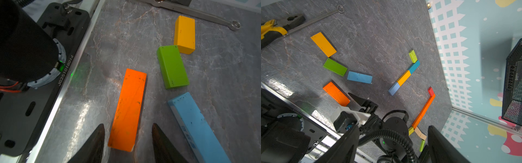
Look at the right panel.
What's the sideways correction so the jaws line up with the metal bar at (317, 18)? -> Left by 21.1 cm
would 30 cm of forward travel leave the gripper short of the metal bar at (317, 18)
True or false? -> False
